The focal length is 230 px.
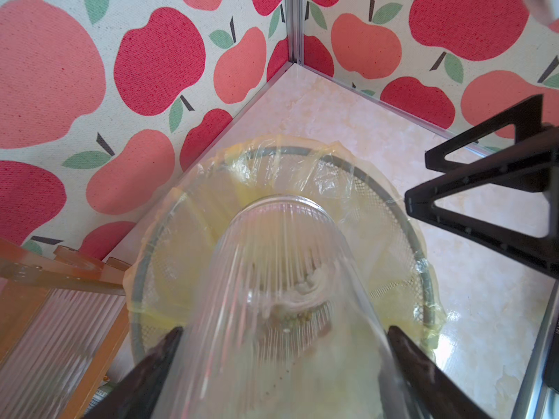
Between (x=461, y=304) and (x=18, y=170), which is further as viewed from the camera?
(x=461, y=304)

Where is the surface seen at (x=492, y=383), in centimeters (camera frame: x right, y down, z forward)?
(33.2, 25.3, 35.8)

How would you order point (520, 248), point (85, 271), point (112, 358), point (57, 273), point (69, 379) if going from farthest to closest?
point (69, 379) → point (112, 358) → point (85, 271) → point (57, 273) → point (520, 248)

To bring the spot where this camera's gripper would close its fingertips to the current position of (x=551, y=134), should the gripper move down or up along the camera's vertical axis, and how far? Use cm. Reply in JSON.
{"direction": "up", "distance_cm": 7.8}

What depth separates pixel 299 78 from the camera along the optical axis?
640 mm

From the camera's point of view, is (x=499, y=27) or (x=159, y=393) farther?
(x=499, y=27)

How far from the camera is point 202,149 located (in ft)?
1.958

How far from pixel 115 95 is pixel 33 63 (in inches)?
3.84

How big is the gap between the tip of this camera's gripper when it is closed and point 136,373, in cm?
5.2

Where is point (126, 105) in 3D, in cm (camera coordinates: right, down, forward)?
(-26.4, -16.8, 40.8)

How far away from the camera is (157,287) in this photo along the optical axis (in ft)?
0.652

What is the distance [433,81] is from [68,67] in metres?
0.681

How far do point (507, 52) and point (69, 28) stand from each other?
0.697 metres

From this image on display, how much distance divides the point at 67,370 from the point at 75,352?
0.024 meters

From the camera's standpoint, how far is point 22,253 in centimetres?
19.8

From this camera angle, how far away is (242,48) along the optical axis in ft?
1.794

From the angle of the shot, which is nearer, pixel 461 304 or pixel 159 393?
pixel 159 393

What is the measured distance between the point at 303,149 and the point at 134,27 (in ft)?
1.161

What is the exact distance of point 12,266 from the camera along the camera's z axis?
0.169 meters

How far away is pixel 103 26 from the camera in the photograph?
0.334 meters

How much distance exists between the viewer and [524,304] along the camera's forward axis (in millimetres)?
392

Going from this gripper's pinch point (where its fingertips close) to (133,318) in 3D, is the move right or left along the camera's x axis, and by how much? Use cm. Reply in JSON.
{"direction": "left", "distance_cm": 11.3}

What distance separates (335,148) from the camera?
0.217m

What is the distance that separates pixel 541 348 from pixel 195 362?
1.831ft

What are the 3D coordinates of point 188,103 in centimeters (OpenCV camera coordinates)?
(-19.5, -21.3, 50.4)

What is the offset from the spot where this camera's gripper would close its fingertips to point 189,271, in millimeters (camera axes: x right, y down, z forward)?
(-88, 6, 130)

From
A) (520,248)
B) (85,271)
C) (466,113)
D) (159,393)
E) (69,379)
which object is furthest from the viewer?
(466,113)
